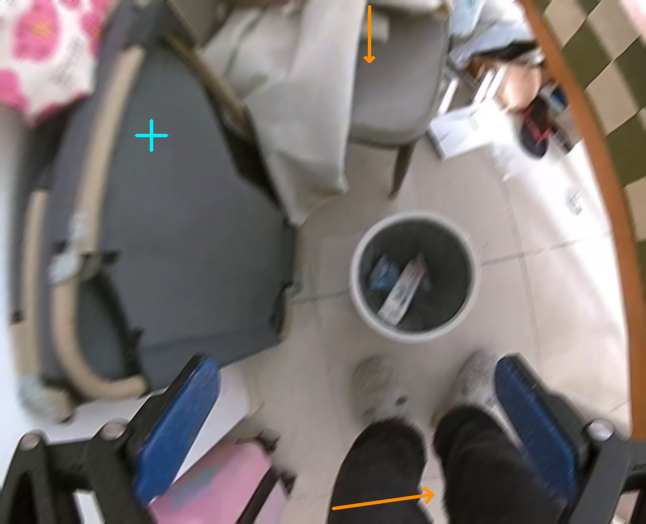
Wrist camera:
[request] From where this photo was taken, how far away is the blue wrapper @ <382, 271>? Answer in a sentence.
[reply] Judging by eye, the blue wrapper @ <382, 271> is 75.7 centimeters from the camera.
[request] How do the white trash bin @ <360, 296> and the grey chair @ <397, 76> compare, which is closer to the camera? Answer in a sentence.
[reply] Measured from the camera, the closer of the white trash bin @ <360, 296> and the grey chair @ <397, 76> is the grey chair.
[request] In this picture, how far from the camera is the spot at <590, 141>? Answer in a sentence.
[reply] In camera coordinates, the spot at <590, 141> has a depth of 35.1 centimeters.
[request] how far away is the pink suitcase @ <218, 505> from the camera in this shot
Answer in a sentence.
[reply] Measured from the camera, the pink suitcase @ <218, 505> is 51.4 centimeters away.
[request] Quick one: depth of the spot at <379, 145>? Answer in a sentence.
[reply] The range from the camera to the spot at <379, 145> is 53.0 centimeters.
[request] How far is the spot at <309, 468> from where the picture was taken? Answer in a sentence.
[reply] Measured from the camera, the spot at <309, 468> is 85.8 centimeters away.
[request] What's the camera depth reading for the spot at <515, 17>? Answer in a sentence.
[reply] From the viewpoint of this photo, the spot at <515, 17> is 68.4 centimeters away.
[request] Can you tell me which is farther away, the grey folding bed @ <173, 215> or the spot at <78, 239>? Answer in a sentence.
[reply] Of the grey folding bed @ <173, 215> and the spot at <78, 239>, the more distant from the viewpoint is the grey folding bed @ <173, 215>.
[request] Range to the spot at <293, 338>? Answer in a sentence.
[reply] The range from the camera to the spot at <293, 338> is 90.1 centimeters.
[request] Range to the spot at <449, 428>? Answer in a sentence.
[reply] The spot at <449, 428> has a depth from the camera of 65.4 centimeters.
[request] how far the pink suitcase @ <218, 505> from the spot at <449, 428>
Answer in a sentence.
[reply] The pink suitcase @ <218, 505> and the spot at <449, 428> sit about 51.3 centimeters from each other.
